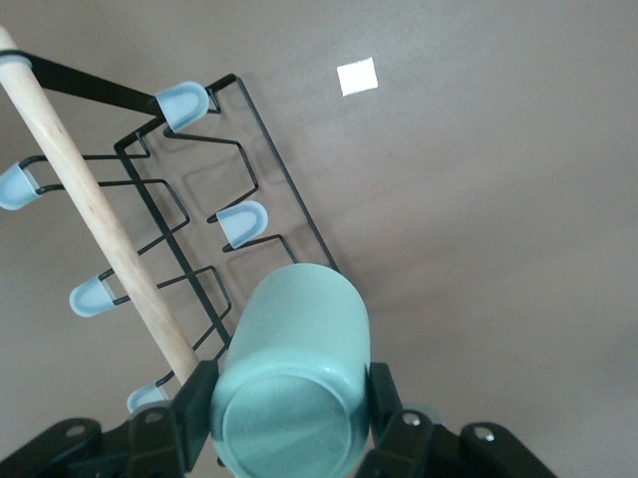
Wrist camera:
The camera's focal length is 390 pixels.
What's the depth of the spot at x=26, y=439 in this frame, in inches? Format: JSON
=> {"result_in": 17.3}
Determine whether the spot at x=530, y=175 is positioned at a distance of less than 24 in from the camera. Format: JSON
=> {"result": true}
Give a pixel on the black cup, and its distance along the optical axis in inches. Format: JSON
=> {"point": null, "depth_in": null}
